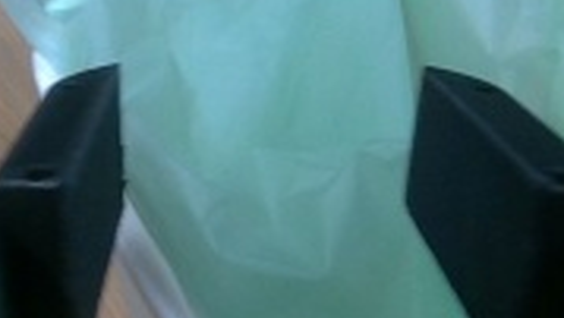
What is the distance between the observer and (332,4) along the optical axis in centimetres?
15.7

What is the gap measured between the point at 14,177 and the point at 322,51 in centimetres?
9.6

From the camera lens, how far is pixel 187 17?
5.86 inches

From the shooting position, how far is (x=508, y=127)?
0.088 meters

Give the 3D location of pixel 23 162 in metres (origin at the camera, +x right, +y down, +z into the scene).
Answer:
(-0.029, 0.000, 0.073)

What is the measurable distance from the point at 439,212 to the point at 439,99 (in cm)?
1.6

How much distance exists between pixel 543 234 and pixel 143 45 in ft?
0.304

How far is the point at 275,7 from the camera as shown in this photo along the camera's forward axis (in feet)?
0.507

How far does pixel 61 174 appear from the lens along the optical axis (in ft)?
0.233

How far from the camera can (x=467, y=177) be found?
3.56 inches

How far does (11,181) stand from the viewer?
0.069 metres

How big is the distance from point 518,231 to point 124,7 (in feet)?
0.318

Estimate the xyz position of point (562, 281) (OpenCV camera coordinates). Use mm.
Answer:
(30, 13, 80)

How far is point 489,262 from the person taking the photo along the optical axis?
86 mm

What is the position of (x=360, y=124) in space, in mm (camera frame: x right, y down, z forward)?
(17, -8, 152)

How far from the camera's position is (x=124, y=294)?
0.884 ft
